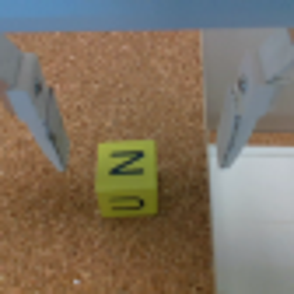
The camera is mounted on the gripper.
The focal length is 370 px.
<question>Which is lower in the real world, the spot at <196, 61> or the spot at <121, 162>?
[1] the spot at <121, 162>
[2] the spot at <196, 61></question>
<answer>2</answer>
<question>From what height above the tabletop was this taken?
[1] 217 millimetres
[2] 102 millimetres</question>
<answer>1</answer>
